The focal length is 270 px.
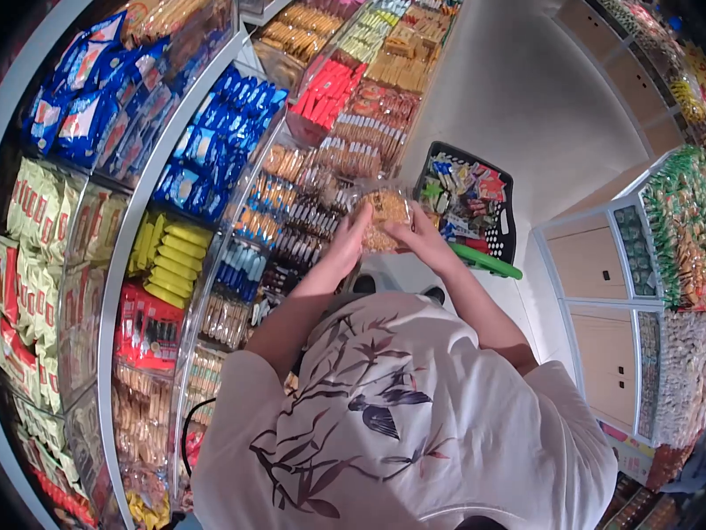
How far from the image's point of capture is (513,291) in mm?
1491

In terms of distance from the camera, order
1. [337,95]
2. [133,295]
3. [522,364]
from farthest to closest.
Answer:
[337,95] → [133,295] → [522,364]

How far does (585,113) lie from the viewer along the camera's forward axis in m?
1.25

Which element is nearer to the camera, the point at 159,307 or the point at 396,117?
the point at 159,307

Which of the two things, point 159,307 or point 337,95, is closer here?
point 159,307

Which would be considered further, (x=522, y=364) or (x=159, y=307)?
(x=159, y=307)

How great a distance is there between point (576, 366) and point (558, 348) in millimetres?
309

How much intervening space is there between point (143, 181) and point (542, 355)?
2.11 meters

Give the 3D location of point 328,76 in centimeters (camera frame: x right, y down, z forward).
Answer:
(-8.2, -57.8, 68.4)

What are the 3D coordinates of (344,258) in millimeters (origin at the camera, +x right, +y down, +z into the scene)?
(-14, -10, 445)

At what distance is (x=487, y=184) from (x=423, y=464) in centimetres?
104.2

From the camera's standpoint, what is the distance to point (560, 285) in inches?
54.49

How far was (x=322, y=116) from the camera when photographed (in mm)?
688

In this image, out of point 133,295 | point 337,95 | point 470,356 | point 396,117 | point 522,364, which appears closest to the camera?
point 470,356

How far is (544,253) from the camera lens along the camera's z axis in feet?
4.50

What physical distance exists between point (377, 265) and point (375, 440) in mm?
1302

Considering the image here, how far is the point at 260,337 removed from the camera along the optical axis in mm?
425

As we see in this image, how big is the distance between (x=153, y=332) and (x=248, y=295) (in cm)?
33.2

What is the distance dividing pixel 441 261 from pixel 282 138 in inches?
23.61

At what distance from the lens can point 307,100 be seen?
673mm

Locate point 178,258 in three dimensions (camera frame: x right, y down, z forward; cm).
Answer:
(-28.9, -1.2, 37.9)

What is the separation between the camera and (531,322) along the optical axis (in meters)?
1.45

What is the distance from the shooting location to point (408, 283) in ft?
4.70
